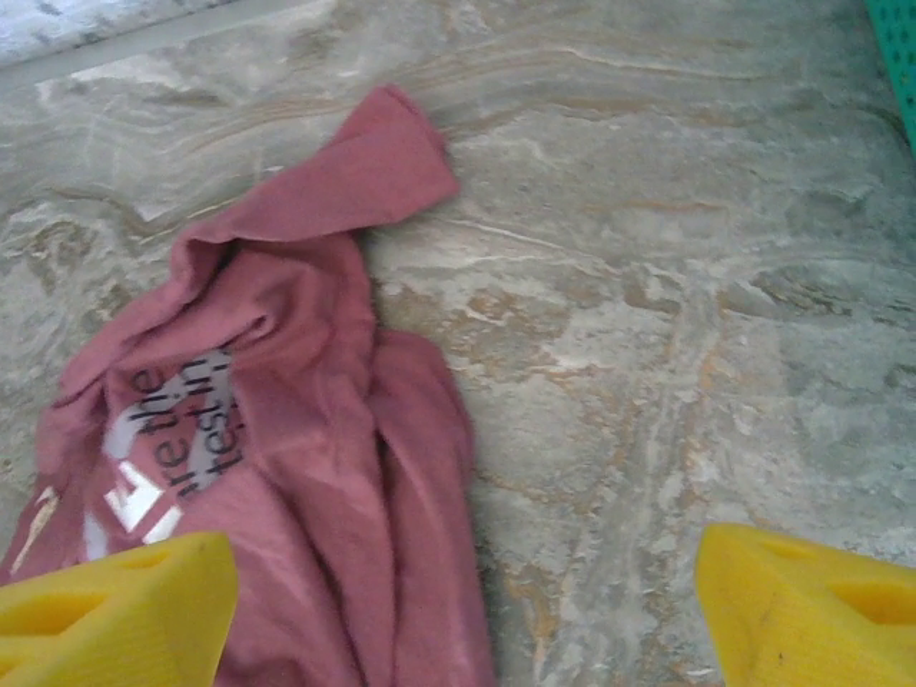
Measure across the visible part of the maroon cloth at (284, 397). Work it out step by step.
Real size ≈ 19.8 cm
Opposite edges: (44, 416), (453, 385)
Apparent size = sqrt((453 - 44)^2 + (416 - 385)^2) = 410 px
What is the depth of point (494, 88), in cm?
29.9
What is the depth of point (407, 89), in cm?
31.2
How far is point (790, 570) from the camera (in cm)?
7.3
